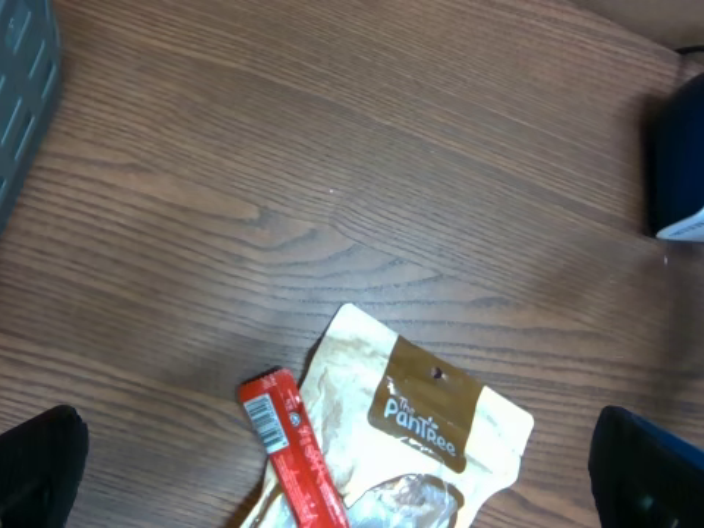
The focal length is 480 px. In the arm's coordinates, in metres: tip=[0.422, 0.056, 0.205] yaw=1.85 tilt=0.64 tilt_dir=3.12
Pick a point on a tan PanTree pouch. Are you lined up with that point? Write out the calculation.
Tan PanTree pouch: pixel (421, 433)
Where the gripper would land if lowered straight down: (256, 369)
Error right in the image ≈ 0.098 m
Error up in the image ≈ -0.038 m
Image right, in the arm's axes = (cos(yaw), sin(yaw)) = (cos(1.85), sin(1.85)) = (-0.276, 0.961)
Image up, in the arm's axes = (-sin(yaw), cos(yaw)) = (-0.961, -0.276)
Move = error right × image right + error up × image up = 0.098 × (-0.276, 0.961) + (-0.038) × (-0.961, -0.276) = (0.009, 0.105) m
Target = tip + move = (0.422, 0.056) + (0.009, 0.105) = (0.431, 0.161) m
Distance to move = √(0.009² + 0.105²) = 0.105 m
Lined up (within 0.02 m)? 0.105 ≥ 0.02, so no
